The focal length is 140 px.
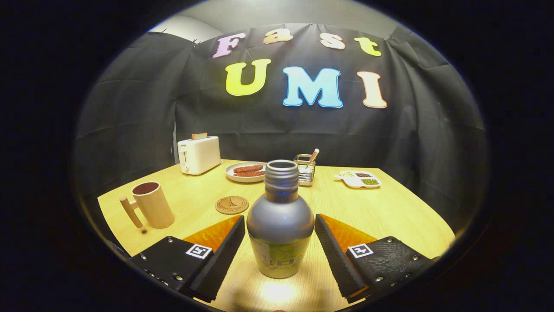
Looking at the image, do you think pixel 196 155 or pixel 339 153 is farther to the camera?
pixel 339 153

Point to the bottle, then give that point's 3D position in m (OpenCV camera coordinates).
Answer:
(280, 219), at (0.000, 0.050, 0.099)

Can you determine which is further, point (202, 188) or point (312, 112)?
point (312, 112)

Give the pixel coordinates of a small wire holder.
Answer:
(305,169)

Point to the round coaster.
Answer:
(232,204)

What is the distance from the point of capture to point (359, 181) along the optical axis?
1.466 ft

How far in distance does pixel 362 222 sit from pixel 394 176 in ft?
2.155

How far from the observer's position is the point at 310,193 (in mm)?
417

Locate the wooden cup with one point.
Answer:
[151, 204]

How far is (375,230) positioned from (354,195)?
16.6cm

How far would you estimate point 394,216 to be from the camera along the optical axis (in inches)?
9.58

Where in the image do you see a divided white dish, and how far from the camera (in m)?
[359, 178], 0.472 m

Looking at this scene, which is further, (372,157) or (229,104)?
(229,104)

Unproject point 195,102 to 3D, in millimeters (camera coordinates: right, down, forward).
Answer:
(-656, -520, 862)

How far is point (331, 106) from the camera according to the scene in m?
0.663

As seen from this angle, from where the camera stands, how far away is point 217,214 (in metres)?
0.293

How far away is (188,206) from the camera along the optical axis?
306 mm

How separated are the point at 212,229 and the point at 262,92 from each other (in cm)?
82.3

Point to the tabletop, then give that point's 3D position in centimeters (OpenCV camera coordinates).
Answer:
[389,207], at (30.1, 14.6, 28.6)

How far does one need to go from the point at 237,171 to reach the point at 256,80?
63.0cm

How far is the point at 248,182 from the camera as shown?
0.482 metres

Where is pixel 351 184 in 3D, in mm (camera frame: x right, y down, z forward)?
(238, 89, 433)

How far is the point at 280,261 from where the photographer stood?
106 millimetres
